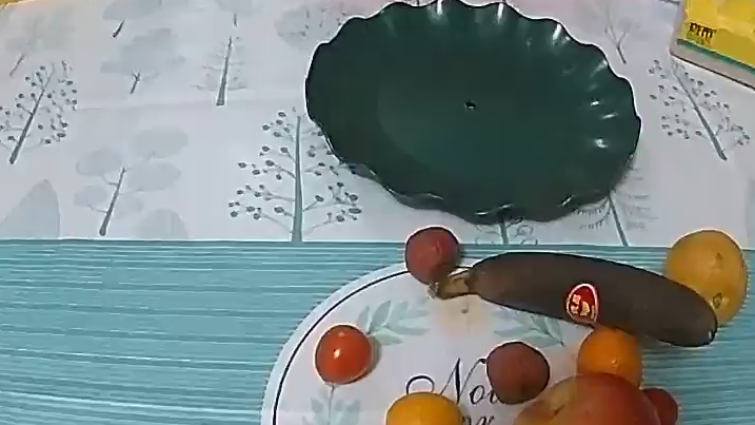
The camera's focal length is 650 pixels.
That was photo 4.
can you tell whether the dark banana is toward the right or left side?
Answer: Right
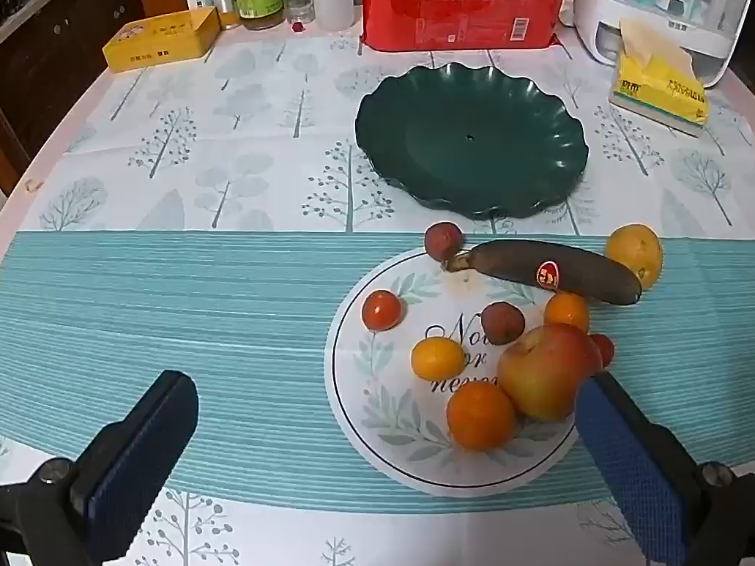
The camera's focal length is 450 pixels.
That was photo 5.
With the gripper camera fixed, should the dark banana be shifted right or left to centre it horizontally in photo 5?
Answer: Left
